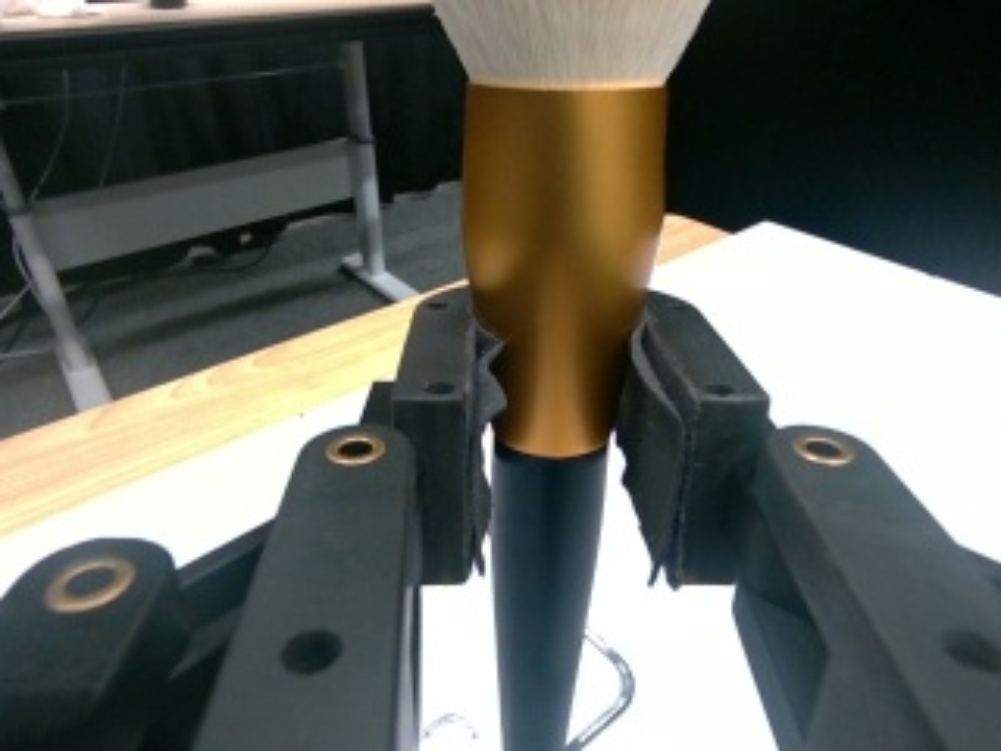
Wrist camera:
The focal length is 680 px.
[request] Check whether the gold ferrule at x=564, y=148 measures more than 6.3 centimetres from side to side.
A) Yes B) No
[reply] B) No
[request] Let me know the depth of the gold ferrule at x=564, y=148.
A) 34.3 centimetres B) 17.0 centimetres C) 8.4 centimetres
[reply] C) 8.4 centimetres
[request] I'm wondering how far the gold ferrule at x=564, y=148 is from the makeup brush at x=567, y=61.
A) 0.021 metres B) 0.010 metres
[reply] B) 0.010 metres
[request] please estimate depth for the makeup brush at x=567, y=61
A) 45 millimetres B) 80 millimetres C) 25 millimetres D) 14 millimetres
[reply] B) 80 millimetres
